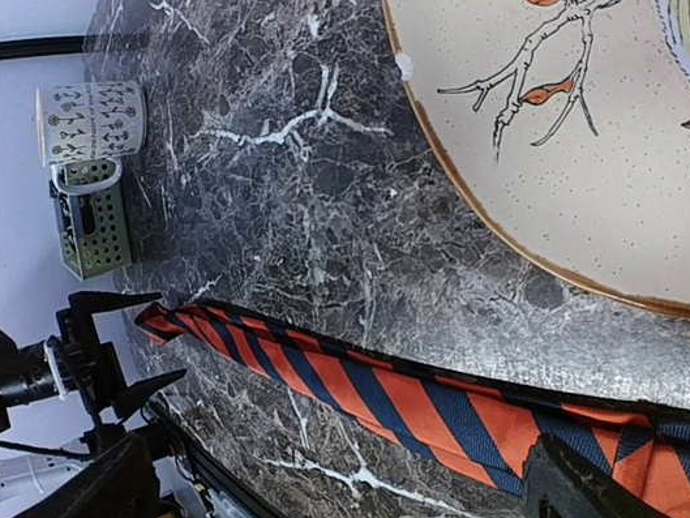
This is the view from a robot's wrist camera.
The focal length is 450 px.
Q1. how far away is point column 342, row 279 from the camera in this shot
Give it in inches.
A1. 9.4 in.

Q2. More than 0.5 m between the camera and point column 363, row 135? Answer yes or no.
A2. No.

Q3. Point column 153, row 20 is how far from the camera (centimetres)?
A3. 38.7 cm.

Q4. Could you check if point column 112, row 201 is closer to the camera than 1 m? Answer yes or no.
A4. Yes.

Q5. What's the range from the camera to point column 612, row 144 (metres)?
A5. 0.111 m.

